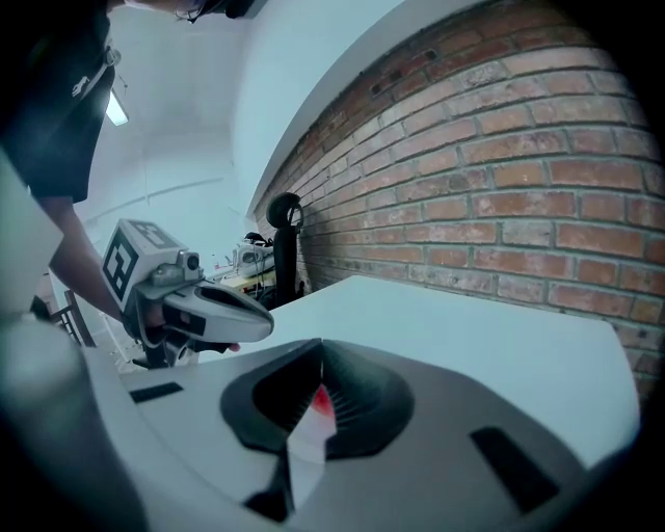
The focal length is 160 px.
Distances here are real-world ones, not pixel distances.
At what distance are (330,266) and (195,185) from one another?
8.070 feet

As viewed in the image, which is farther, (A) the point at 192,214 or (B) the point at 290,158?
(A) the point at 192,214

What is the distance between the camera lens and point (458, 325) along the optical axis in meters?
0.247

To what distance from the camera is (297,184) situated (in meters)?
0.876

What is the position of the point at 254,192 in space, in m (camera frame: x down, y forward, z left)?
(-0.643, 1.253, 0.659)

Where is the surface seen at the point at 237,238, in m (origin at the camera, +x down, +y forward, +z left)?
(-0.397, 2.150, 1.359)

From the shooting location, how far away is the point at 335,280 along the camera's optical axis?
0.829 m

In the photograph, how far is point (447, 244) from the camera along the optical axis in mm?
338

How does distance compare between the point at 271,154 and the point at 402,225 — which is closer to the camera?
the point at 402,225

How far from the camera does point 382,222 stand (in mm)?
486

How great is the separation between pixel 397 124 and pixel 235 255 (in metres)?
1.155

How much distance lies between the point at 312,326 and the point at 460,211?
0.447m

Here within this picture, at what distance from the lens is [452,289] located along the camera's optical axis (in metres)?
0.351

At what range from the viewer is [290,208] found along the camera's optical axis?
73.9 centimetres

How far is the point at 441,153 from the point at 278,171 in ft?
3.503

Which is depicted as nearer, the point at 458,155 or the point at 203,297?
the point at 203,297

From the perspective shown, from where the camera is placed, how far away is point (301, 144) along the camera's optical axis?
0.714 metres

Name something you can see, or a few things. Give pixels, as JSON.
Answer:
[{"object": "apple", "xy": [322, 399]}]
